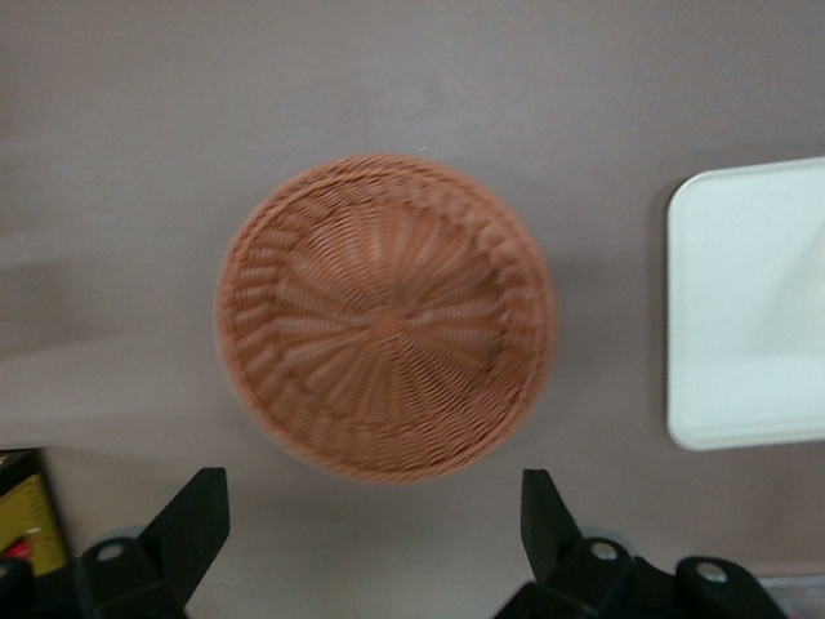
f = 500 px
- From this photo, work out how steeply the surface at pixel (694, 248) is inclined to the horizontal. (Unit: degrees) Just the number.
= 1
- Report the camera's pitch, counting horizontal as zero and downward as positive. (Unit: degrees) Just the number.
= 76
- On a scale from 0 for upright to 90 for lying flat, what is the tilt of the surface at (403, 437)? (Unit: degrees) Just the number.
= 48
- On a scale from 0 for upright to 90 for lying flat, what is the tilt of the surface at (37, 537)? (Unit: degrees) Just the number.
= 1
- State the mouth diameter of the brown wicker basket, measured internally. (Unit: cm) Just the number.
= 27.3
